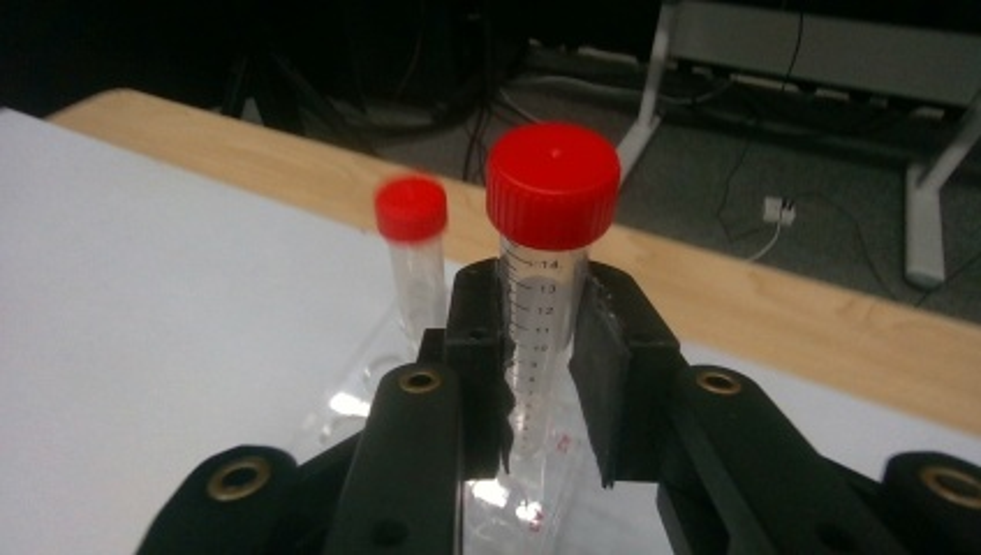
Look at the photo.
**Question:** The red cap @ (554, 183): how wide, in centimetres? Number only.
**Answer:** 1.7

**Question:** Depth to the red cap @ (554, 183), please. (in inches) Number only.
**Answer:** 2.5

